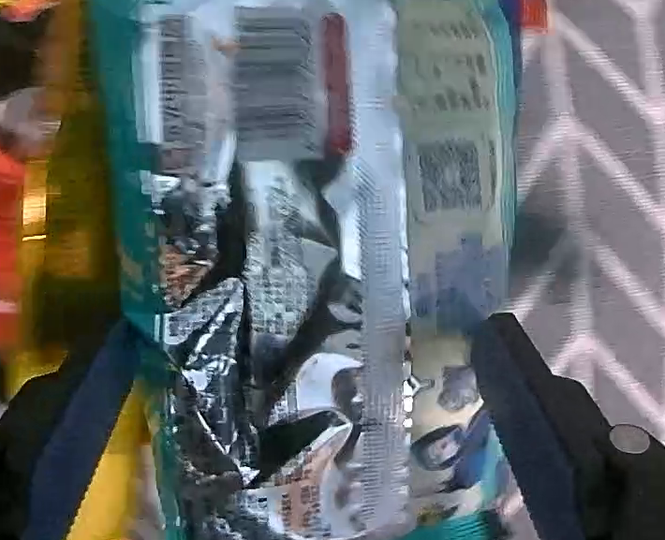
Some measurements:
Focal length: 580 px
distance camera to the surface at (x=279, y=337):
109 millimetres
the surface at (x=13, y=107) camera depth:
174 millimetres
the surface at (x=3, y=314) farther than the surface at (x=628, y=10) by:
41 millimetres
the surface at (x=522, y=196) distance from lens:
142 millimetres
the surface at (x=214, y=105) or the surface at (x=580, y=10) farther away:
the surface at (x=580, y=10)
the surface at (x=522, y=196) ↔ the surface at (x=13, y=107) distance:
168 millimetres
